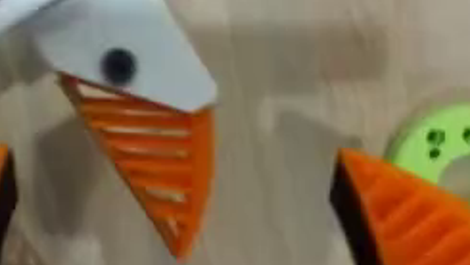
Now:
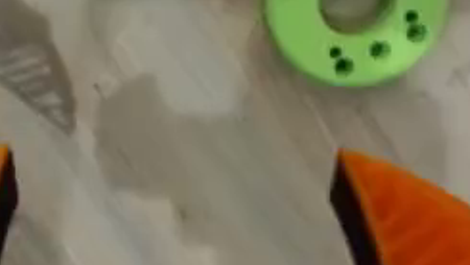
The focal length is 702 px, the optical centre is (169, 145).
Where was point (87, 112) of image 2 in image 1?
hidden
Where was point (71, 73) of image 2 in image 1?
hidden
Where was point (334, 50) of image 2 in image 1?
hidden
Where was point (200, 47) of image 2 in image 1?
[314, 169]
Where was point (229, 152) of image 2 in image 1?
out of view
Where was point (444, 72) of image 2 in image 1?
out of view
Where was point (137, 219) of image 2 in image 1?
out of view
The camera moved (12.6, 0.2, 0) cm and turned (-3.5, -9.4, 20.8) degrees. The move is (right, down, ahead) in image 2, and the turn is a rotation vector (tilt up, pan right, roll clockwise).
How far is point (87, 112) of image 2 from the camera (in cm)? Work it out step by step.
In image 1: hidden, so can't triangulate
Estimated depth ~ 40.2 cm
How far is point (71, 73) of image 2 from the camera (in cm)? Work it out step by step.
In image 1: hidden, so can't triangulate
Estimated depth ~ 39.7 cm
